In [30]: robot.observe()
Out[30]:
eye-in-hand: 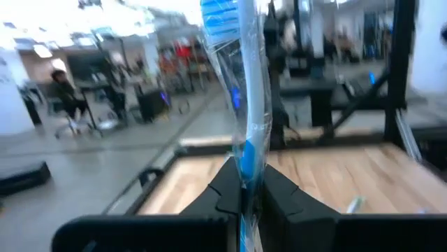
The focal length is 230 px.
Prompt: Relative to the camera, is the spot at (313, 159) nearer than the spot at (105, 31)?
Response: yep

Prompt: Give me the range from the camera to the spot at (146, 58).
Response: 4.57 m or so.

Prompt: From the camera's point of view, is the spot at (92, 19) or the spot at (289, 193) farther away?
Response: The spot at (92, 19) sits farther back.

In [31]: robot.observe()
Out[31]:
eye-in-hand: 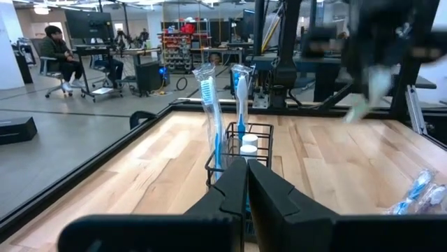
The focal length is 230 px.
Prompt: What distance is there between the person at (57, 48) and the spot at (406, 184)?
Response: Close to 4.33 m.

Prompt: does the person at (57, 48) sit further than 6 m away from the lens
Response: nope

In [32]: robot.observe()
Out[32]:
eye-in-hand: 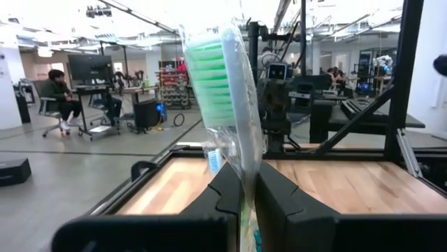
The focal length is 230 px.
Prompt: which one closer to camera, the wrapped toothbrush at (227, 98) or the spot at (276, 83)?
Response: It's the wrapped toothbrush at (227, 98).

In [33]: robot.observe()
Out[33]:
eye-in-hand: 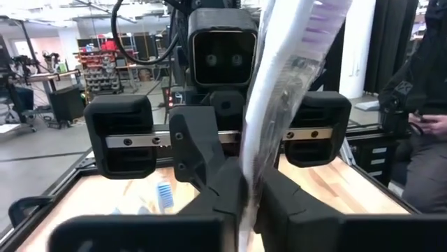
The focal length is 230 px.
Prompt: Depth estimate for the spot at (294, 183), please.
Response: 0.08 m or so.

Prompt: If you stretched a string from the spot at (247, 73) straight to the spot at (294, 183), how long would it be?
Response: Around 0.13 m.

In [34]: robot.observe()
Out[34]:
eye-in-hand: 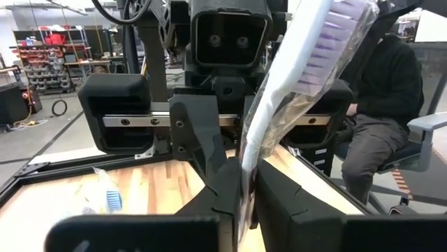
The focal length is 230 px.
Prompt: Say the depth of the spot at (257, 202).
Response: 0.09 m, roughly.

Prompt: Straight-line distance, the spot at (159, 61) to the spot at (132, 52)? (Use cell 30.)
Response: It's about 0.52 m.

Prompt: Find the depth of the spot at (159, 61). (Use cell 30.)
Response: 4.66 m from the camera.

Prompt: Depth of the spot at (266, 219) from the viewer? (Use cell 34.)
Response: Roughly 0.08 m from the viewpoint.

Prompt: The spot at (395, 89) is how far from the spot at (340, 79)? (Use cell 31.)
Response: Looks like 0.33 m.

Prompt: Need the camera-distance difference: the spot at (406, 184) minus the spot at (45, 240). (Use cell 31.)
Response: By about 0.11 m.

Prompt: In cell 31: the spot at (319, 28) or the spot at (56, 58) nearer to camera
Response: The spot at (319, 28) is in front.

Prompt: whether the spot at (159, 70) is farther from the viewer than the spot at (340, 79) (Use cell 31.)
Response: yep

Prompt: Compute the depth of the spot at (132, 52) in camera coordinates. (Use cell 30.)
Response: It's roughly 4.46 m from the lens.

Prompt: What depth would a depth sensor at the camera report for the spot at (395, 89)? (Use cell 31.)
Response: Close to 0.70 m.

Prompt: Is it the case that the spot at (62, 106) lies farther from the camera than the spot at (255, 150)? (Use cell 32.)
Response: yep

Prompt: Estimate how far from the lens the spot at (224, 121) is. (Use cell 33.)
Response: Roughly 0.19 m.

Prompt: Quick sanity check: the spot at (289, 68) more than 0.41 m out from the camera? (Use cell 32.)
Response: yep

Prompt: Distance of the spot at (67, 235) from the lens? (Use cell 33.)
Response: Maybe 0.04 m.

